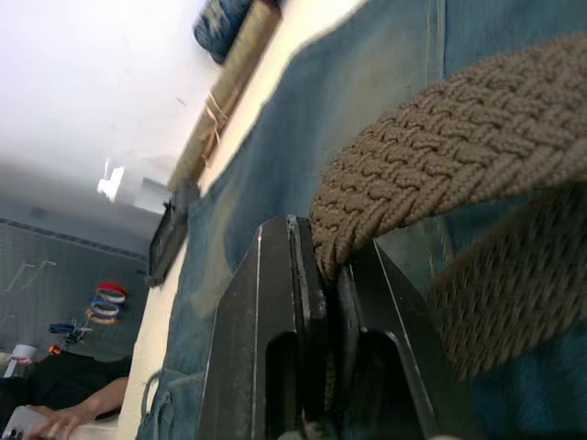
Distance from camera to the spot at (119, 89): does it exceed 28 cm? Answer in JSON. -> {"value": true}
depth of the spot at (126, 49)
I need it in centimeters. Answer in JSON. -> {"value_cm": 63.0}
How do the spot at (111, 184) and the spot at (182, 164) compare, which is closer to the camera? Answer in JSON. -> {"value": "spot at (182, 164)"}
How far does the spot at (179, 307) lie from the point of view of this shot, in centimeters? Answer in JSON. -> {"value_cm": 46.3}
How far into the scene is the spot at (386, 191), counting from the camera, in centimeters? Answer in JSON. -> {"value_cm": 6.2}
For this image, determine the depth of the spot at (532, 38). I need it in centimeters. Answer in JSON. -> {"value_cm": 12.6}
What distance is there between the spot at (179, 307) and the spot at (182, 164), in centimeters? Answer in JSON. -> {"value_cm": 33.9}
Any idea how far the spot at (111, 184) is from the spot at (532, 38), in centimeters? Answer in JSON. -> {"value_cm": 88.2}
